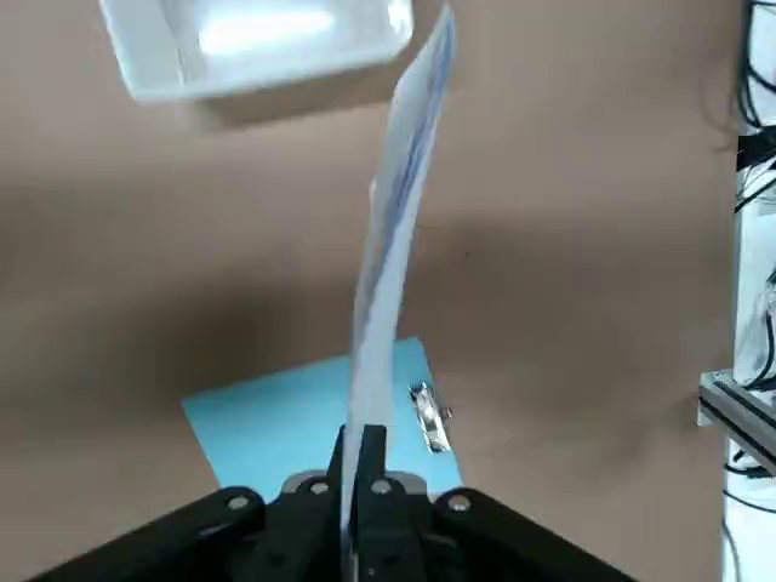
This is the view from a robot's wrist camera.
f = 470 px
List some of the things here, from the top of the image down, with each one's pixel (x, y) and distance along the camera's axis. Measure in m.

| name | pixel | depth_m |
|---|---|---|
| white plastic tray | [165, 50] | 0.445 |
| blue clipboard | [256, 434] | 0.597 |

